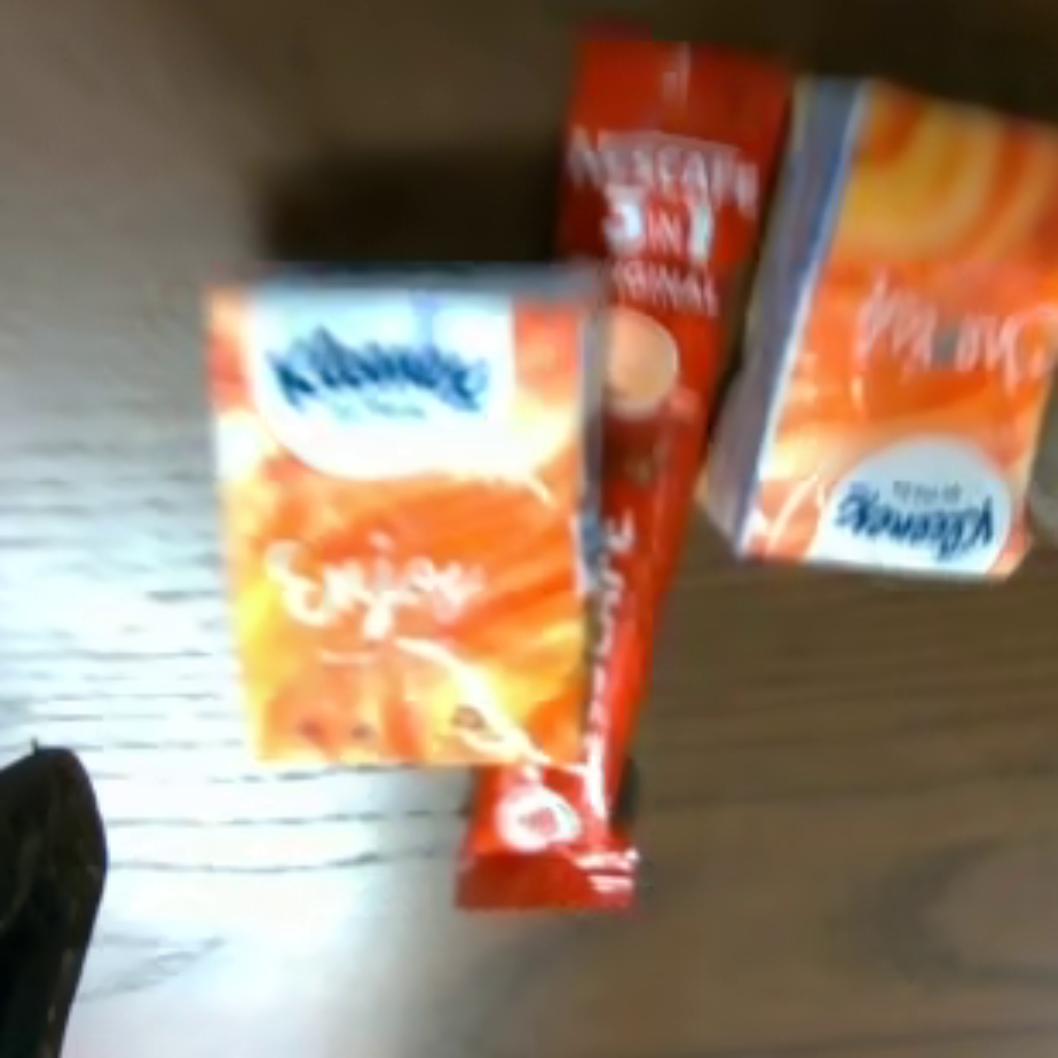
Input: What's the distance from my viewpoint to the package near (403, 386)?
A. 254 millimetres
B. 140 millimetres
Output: B
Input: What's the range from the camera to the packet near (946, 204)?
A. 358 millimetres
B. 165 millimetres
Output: B
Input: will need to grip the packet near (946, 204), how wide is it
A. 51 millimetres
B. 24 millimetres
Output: A
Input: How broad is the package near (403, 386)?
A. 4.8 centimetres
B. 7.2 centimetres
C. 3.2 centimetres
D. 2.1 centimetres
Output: A
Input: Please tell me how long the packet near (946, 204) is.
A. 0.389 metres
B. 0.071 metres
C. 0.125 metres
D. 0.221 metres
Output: B
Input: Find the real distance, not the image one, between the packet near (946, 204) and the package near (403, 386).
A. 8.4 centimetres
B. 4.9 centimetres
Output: A
